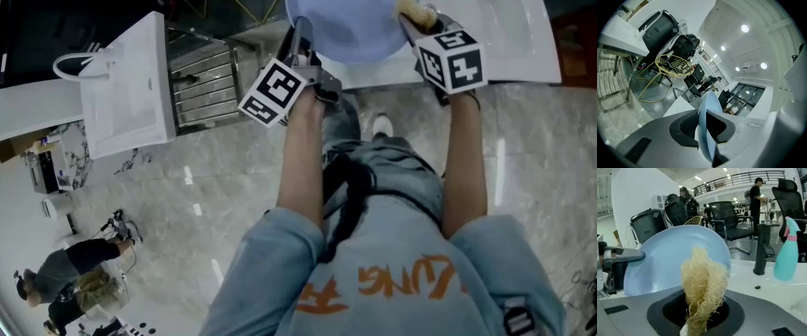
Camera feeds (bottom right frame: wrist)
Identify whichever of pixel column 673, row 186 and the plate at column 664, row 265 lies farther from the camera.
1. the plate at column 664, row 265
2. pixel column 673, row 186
2
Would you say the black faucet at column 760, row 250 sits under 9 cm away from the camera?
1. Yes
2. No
2
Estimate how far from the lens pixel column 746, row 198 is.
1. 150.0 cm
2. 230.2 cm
1
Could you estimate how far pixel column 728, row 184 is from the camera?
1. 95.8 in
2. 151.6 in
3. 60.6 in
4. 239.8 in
2
